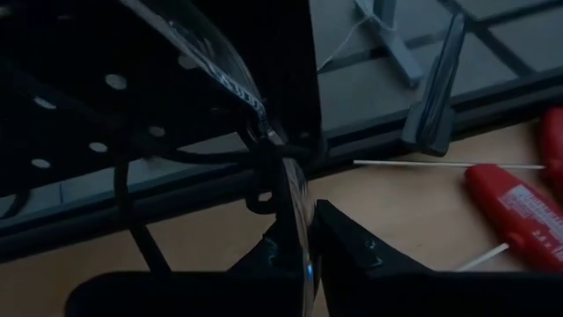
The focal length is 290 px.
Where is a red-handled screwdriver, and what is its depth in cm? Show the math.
Pixel: (524, 215)
Endpoints: (500, 237), (537, 193)
Span in the image = √((537 − 500)² + (237 − 193)²) = 57 px
Physical span ≈ 2.7 cm
Depth = focal length × physical span ÷ span in the image = 290 × 2.7 ÷ 57 = 13.7 cm
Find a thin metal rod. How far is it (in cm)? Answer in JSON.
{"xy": [391, 163], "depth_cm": 17.1}
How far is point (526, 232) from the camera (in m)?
0.130
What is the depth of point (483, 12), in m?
1.163
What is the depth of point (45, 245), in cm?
18.5
